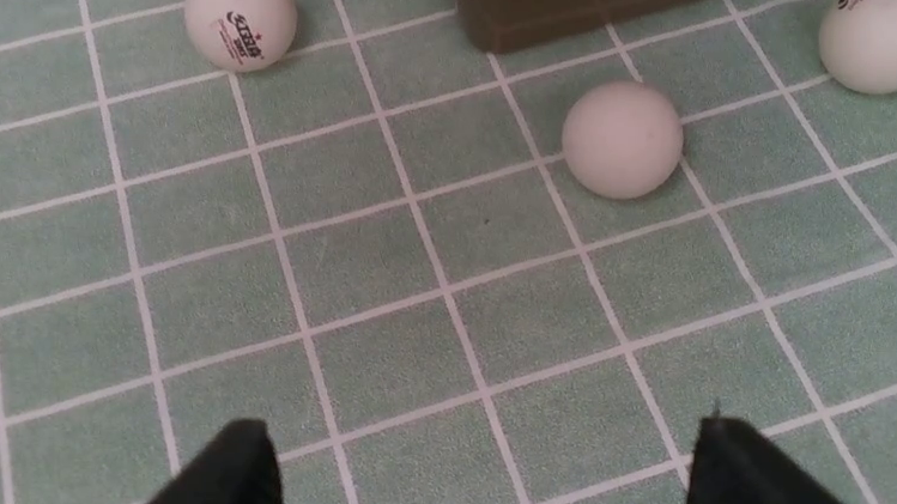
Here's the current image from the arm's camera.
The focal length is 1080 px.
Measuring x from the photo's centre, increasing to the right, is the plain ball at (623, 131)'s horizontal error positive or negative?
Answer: positive
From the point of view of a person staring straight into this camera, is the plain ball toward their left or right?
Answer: left
